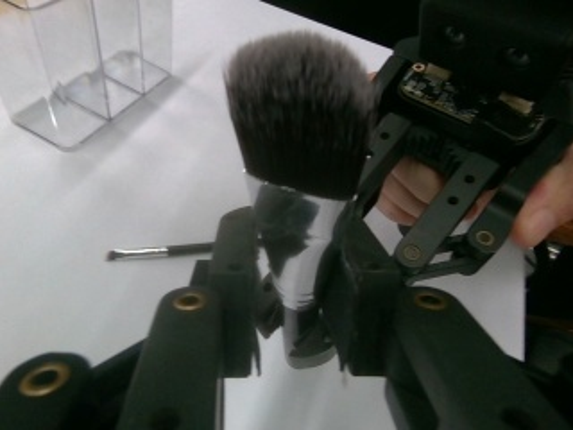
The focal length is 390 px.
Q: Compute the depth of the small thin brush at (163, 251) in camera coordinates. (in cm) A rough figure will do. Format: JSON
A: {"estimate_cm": 23}
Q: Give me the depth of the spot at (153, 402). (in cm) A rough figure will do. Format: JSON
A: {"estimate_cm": 5}
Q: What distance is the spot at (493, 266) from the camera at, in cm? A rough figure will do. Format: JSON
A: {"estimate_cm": 29}
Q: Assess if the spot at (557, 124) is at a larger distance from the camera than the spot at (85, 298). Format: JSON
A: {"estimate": false}
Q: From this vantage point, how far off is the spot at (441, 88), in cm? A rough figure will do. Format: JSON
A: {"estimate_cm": 15}
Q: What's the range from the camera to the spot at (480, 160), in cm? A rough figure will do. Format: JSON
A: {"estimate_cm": 13}
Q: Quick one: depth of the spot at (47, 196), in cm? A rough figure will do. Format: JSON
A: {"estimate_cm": 23}
